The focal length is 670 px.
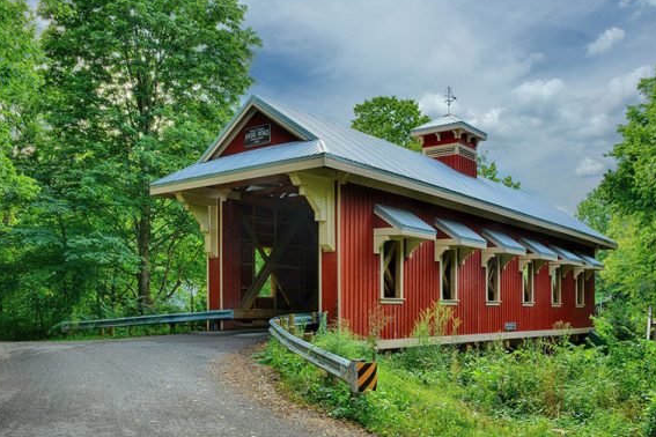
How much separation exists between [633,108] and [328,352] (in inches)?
944

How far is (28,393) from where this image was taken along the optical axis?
27.2ft

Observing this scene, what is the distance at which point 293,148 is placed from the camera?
44.8ft

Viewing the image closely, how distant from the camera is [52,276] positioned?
19.9 meters

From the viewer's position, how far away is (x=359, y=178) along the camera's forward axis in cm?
1360

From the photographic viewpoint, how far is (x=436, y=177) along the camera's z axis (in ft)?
56.9

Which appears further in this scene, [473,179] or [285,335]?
[473,179]

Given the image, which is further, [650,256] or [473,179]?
[650,256]

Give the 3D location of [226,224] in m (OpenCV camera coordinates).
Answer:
(-2.54, 0.16, 16.56)

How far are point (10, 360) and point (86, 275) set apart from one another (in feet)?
30.3

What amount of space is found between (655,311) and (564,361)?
23.8 meters

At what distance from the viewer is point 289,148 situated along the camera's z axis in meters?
13.8

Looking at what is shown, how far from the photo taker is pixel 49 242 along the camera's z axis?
18.9 meters

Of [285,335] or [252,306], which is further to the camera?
[252,306]

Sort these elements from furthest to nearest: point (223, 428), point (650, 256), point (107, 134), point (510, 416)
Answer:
point (650, 256), point (107, 134), point (510, 416), point (223, 428)

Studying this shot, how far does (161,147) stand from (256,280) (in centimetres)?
663

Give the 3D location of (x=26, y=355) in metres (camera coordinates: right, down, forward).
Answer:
(-5.37, 2.44, 11.80)

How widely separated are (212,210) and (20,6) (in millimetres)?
6183

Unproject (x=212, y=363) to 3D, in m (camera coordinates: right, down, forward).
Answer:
(-1.86, 2.33, 10.67)

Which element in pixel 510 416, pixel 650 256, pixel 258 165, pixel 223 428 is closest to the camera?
pixel 223 428

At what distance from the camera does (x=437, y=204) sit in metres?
16.7

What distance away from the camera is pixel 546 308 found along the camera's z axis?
2359 cm

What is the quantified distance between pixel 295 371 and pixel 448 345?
27.4 feet
